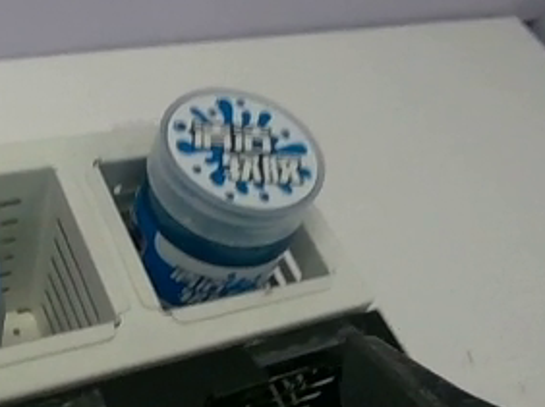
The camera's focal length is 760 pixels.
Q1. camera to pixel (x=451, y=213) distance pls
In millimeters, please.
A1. 557 millimeters.

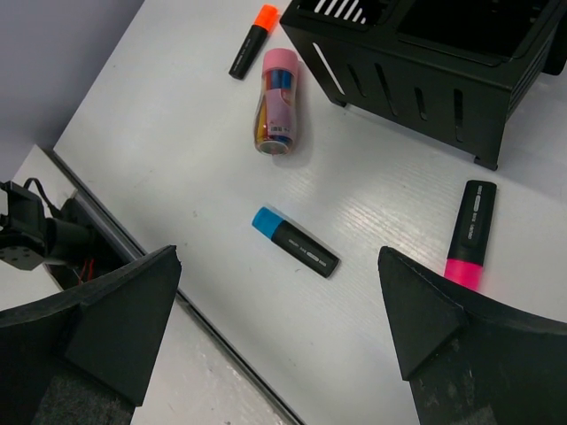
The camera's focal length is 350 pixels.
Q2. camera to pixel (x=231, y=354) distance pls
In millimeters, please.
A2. 371 millimeters.

